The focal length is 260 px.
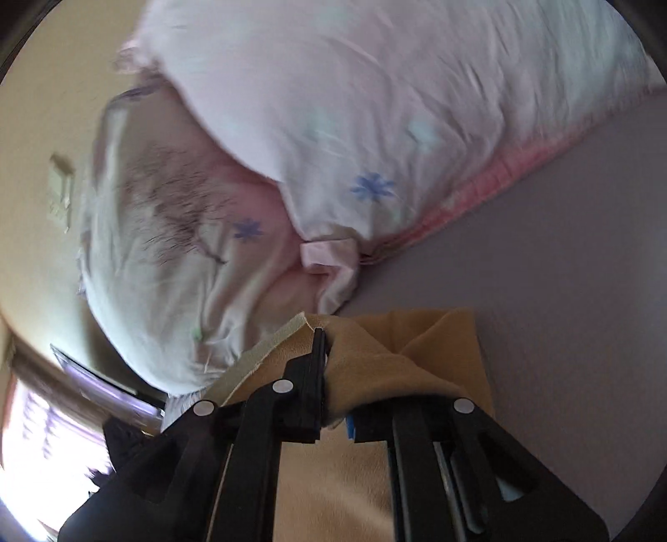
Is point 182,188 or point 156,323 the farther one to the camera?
point 156,323

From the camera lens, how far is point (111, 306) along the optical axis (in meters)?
0.223

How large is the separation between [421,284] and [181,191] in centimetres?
19.1

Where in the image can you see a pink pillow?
[396,104]

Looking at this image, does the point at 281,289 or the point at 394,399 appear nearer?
the point at 394,399

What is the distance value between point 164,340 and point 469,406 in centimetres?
29.0

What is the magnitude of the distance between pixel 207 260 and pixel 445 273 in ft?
0.588

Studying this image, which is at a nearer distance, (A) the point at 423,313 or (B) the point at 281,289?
(A) the point at 423,313

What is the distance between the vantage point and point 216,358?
0.817 ft

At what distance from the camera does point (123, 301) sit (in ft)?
0.701

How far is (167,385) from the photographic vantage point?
0.317 meters

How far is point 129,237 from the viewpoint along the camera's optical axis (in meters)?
0.176

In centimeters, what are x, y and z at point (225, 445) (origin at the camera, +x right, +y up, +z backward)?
(-3.2, -5.1, -6.1)

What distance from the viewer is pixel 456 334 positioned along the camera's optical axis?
0.380 feet

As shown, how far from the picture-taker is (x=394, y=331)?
0.137m

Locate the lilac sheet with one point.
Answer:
(563, 271)

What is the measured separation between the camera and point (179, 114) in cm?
14.8

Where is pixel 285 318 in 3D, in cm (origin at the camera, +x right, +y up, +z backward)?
(-3.6, -3.4, -20.6)

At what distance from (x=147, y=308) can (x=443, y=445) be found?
0.271 meters
